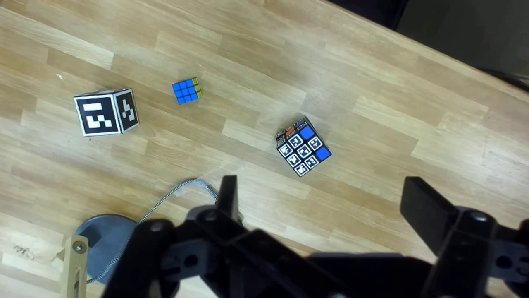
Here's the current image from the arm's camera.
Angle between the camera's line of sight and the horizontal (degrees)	72
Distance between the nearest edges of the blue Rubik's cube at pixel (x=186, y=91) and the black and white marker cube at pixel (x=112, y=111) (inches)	2.6
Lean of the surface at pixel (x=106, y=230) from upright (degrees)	86
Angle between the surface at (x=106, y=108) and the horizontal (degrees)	1
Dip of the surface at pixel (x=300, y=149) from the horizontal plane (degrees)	1
